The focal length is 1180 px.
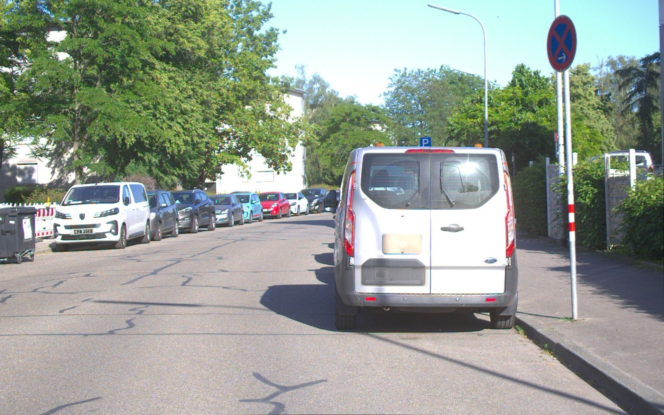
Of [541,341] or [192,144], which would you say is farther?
[192,144]

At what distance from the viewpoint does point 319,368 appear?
10192 mm

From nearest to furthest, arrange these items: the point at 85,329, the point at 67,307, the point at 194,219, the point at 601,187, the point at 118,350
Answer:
1. the point at 118,350
2. the point at 85,329
3. the point at 67,307
4. the point at 601,187
5. the point at 194,219

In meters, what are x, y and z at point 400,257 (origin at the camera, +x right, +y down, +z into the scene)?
(0.72, 0.54, 12.03)

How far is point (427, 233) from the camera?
12.4 m

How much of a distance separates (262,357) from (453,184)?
8.85 ft

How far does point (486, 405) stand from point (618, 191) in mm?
14957

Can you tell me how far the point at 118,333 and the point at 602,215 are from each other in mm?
12690

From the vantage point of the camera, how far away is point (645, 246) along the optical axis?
67.6ft

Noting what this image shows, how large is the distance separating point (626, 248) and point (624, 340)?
12.7 metres

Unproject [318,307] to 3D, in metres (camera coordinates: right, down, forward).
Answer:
(-0.14, 1.34, 15.34)

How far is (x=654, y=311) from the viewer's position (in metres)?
13.2

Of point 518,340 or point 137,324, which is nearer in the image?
point 518,340

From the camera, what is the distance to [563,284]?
55.2 feet

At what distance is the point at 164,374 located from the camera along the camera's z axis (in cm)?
984

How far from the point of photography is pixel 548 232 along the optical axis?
3023 centimetres

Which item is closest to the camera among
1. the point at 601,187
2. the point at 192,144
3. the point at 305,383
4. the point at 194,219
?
the point at 305,383

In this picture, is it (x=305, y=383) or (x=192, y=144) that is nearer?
(x=305, y=383)

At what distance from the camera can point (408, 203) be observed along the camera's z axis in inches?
472

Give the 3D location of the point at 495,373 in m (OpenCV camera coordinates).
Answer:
(1.38, 1.41, 9.88)

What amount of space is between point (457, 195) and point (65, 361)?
4.21 meters

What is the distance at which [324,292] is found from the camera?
17541mm

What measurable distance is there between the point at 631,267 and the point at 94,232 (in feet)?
56.4
